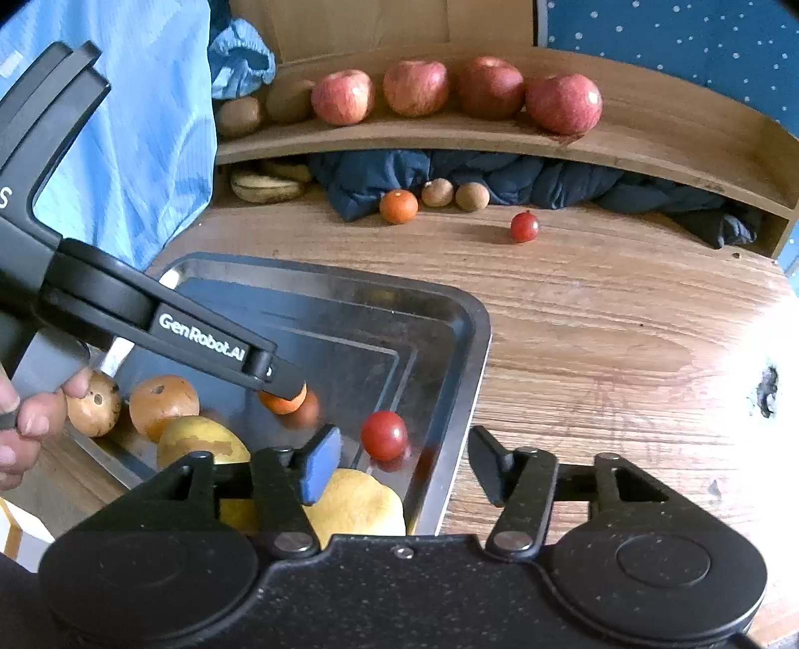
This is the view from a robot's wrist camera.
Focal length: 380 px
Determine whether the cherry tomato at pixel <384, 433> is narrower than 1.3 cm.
No.

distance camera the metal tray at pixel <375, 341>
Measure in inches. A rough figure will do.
Around 10 in.

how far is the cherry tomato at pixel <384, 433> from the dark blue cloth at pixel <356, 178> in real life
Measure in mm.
Roughly 245 mm.

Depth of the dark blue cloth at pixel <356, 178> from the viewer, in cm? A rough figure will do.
Approximately 32 cm.

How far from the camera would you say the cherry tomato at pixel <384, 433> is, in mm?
About 183 mm.

